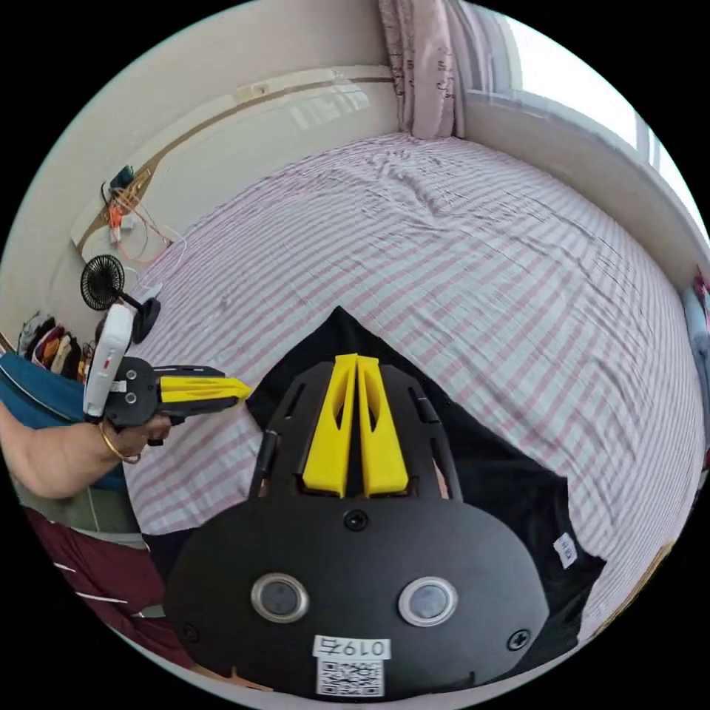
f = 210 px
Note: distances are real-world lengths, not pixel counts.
distance from pixel <329, 218> to pixel <278, 281>:
26.7 cm
z offset pixel <278, 281> from pixel <504, 367>:
16.5 cm
closer one (pixel <501, 446>, pixel <176, 353>):
pixel <501, 446>
which farther pixel <512, 228> vs pixel <329, 218>:
pixel <329, 218>
straight-line distance pixel <176, 353> to pixel <512, 228>:
97.4 cm
pixel <486, 251> camera depth:
38.2 cm
